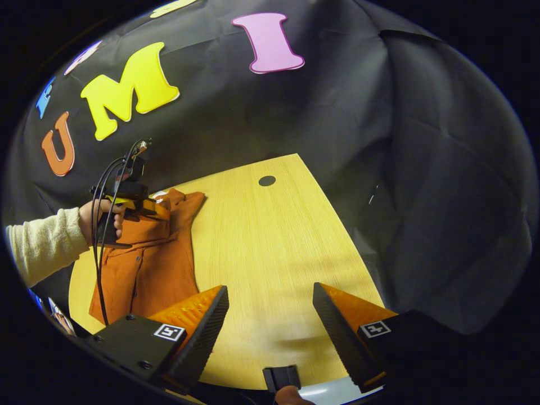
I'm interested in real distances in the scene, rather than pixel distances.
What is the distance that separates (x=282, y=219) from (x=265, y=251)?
0.339 feet

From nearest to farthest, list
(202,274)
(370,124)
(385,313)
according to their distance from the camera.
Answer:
(385,313) → (202,274) → (370,124)

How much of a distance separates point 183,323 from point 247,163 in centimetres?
63.6

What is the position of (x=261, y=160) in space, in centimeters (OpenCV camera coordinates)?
(-3.3, -18.1, 66.7)

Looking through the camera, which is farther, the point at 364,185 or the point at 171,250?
the point at 364,185

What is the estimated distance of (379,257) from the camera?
0.767m

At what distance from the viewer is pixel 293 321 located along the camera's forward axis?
239 millimetres

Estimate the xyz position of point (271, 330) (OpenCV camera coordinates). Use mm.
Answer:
(3, 242, 230)

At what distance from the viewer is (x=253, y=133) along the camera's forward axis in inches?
22.30

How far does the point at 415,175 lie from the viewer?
473mm

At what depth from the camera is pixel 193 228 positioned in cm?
46.7

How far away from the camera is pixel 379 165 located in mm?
669

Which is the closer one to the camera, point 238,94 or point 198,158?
point 238,94

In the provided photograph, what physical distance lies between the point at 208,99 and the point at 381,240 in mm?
976

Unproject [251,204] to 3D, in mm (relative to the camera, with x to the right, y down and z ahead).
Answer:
(-51, 6, 501)

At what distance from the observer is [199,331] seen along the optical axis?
0.228ft

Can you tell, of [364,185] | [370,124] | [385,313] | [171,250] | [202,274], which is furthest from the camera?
[364,185]

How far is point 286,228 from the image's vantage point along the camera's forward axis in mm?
409

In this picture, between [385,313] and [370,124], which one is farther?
[370,124]

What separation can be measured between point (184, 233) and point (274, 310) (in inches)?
12.63

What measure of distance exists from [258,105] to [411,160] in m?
0.559

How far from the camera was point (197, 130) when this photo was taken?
19.75 inches

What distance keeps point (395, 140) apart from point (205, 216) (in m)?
0.737
